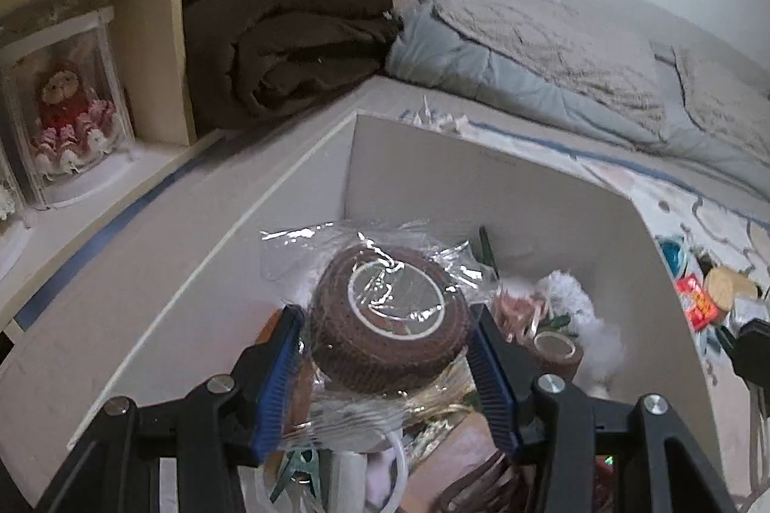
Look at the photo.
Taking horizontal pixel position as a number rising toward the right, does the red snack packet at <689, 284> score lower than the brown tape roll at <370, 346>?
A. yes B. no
B.

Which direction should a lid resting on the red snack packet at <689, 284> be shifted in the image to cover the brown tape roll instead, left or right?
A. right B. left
B.

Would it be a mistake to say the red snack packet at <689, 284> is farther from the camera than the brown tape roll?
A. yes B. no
B.

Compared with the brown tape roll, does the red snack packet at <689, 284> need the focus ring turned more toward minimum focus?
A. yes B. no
B.

